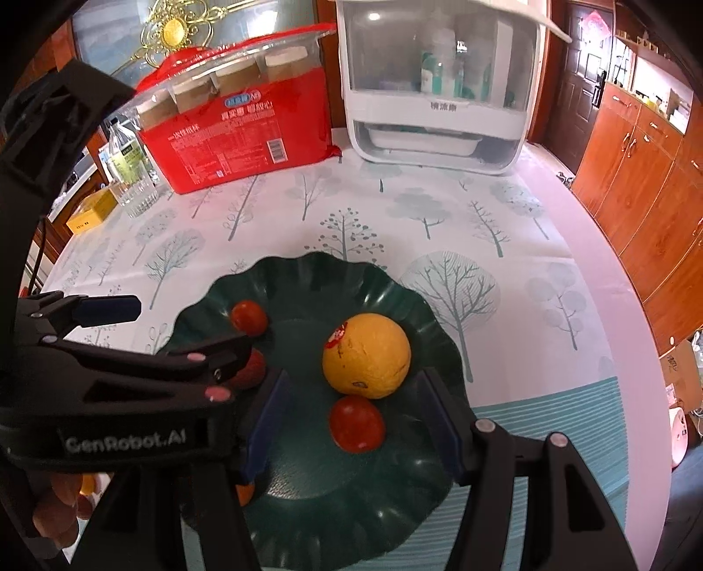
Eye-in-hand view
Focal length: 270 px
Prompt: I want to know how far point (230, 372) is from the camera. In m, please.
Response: Around 0.100 m.

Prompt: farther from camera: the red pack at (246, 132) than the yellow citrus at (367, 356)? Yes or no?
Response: yes

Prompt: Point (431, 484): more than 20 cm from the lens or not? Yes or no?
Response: no

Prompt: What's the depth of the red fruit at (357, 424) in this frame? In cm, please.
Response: The camera is 14.5 cm from the red fruit at (357, 424).

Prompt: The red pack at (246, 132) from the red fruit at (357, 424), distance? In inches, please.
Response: About 14.6 in, straight-line.

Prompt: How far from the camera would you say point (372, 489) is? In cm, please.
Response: 13.7 cm or so.

